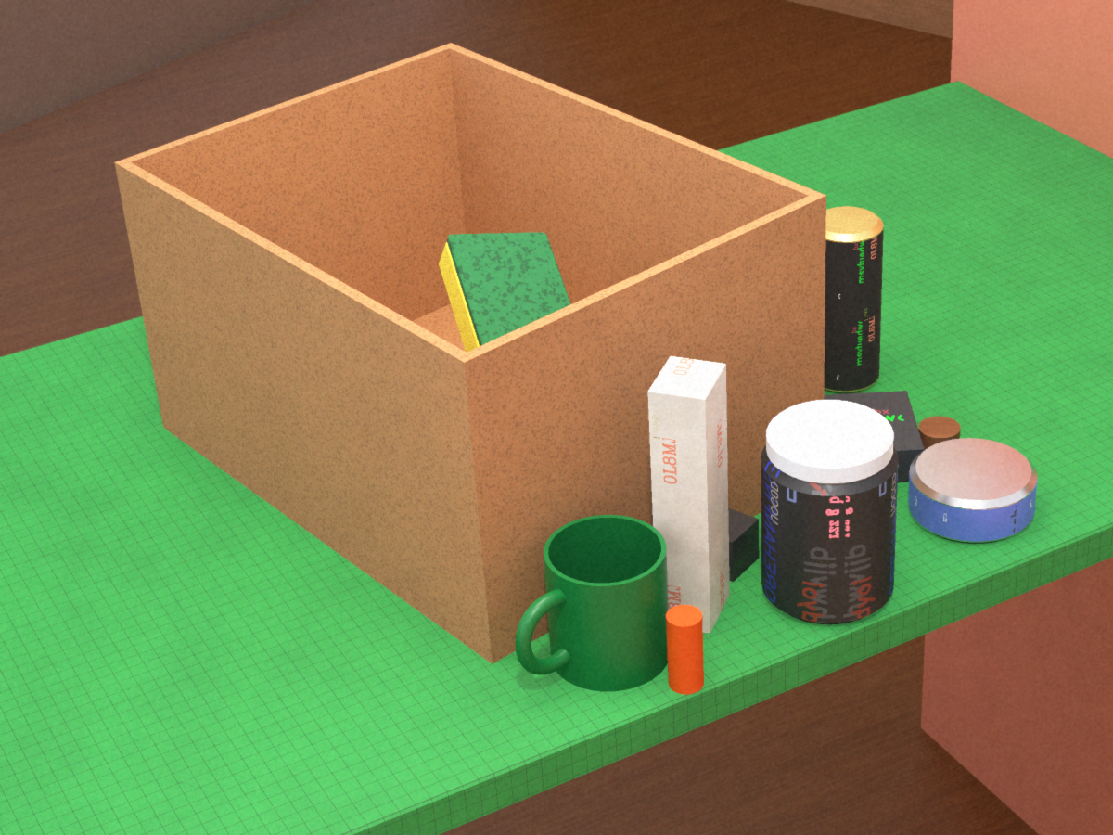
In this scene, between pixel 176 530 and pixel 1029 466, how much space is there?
59.0 centimetres

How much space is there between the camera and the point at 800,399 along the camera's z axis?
1410 mm

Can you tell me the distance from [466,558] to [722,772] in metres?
1.245

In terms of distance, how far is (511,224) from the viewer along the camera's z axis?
163.1 cm

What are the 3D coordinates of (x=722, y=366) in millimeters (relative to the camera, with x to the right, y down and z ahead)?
(100, -31, 1255)

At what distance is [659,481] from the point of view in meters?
1.268

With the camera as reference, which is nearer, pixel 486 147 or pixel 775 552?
pixel 775 552

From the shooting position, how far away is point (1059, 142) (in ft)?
6.275

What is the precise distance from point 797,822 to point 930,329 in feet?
2.989

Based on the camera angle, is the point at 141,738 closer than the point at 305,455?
Yes

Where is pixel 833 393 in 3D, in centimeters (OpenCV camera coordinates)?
(20.8, -1.8, 155.7)

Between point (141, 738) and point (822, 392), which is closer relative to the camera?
point (141, 738)

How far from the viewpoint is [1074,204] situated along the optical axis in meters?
1.803

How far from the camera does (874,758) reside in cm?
245.5

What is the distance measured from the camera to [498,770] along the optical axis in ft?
3.995

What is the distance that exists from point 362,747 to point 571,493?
0.203 meters

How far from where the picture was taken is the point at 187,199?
1397mm
